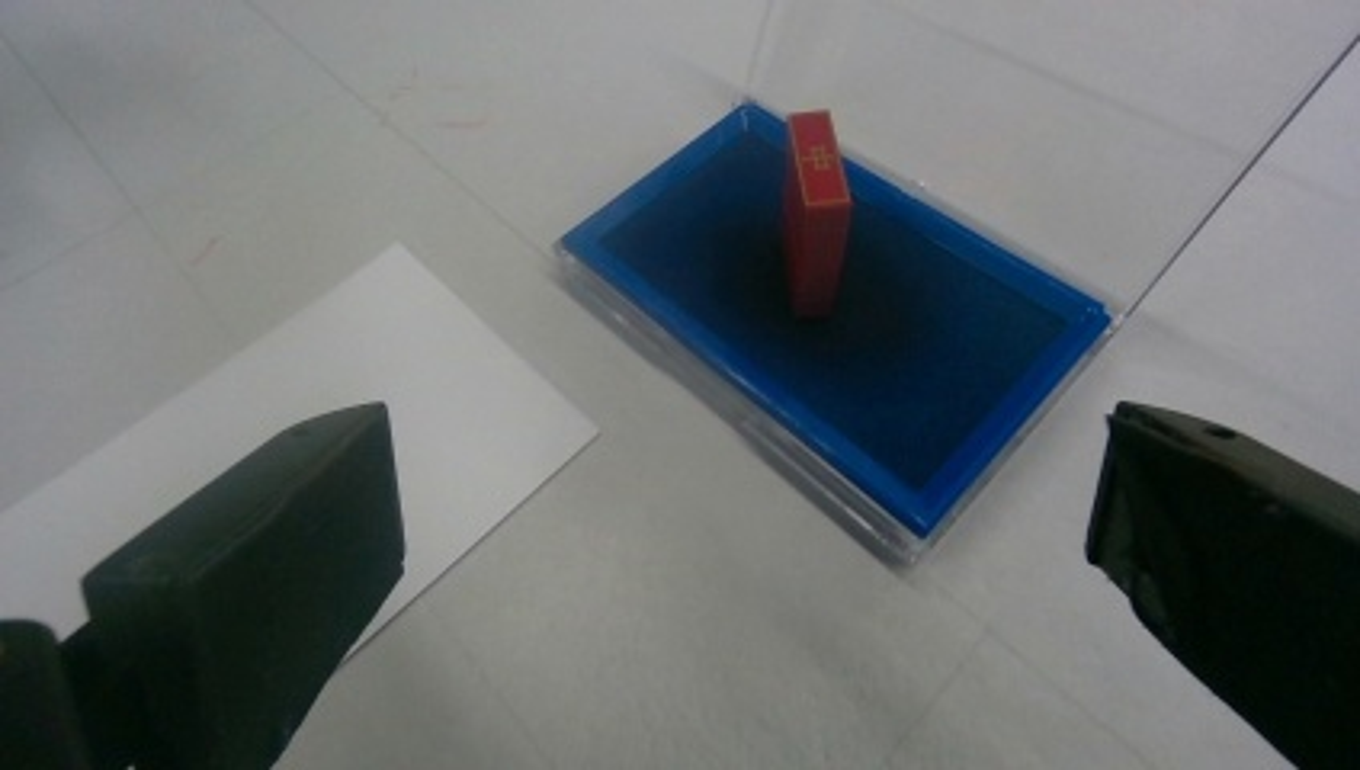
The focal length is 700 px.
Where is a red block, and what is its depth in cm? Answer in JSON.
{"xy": [813, 184], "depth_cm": 15.7}
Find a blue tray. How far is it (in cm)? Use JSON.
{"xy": [902, 383], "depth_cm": 17.8}
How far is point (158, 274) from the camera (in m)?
0.243
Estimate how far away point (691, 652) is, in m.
0.164
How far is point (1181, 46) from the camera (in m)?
0.256
